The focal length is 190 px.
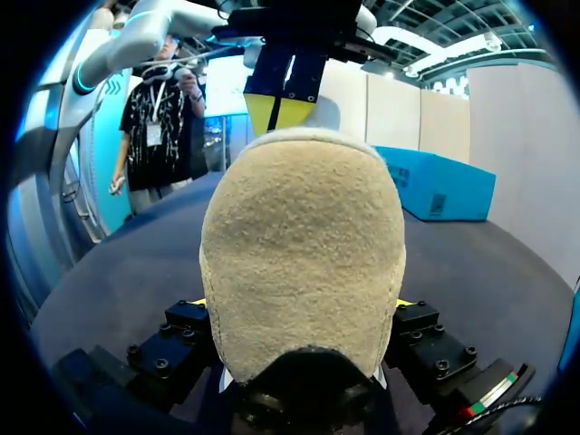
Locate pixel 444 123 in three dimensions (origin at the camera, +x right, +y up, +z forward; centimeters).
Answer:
(165.6, 116.0, 154.5)

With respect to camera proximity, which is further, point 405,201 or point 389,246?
point 405,201

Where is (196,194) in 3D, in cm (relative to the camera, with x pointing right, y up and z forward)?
(-29.7, 7.9, 46.8)

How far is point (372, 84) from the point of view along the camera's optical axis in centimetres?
171.5

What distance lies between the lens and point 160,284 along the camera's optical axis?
0.16 m

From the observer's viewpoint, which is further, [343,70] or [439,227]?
[343,70]

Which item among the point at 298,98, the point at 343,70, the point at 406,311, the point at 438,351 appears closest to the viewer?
the point at 438,351

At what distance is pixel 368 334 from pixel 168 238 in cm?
29.9

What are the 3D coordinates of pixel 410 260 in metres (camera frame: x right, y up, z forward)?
(0.141, -0.049, 0.218)

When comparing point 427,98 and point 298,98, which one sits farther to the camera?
point 427,98

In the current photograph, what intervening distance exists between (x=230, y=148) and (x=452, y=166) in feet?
7.33

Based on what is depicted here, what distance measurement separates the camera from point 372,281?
2.26 inches

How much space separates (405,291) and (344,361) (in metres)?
0.15

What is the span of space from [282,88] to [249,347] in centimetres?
14.7

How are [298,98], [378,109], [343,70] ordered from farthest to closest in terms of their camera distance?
[378,109], [343,70], [298,98]

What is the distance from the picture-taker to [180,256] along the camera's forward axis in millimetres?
206

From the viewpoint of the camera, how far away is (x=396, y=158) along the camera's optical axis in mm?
426

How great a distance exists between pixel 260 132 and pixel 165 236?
0.25 metres

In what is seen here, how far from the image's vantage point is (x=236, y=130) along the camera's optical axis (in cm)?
195.6

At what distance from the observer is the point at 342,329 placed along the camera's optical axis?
53 millimetres

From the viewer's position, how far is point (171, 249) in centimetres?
21.8

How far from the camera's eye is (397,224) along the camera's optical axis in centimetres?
6.2

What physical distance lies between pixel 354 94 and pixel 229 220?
2283 millimetres
